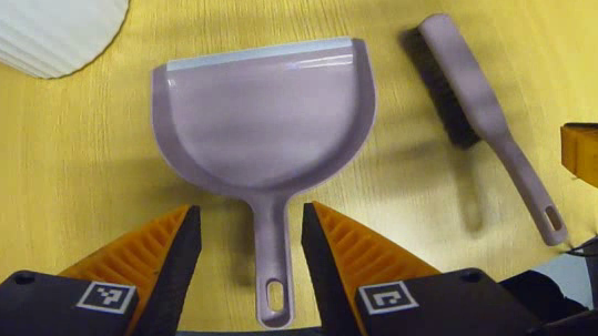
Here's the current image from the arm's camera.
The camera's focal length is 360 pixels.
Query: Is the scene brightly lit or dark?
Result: Brightly lit, with some glare
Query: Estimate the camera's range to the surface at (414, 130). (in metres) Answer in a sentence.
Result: It's roughly 0.32 m from the lens.
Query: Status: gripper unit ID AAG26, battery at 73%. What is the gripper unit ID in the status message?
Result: The gripper unit ID is AAG26.
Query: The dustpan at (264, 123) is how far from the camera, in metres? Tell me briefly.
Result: Roughly 0.32 m from the viewpoint.
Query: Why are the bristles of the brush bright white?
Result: The bristles aren't white; they are dark.
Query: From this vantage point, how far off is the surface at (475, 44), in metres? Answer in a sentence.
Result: It's 0.32 m away.
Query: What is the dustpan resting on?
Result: The dustpan is resting on a yellowish wooden surface.
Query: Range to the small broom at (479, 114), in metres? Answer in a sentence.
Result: It's 0.27 m away.
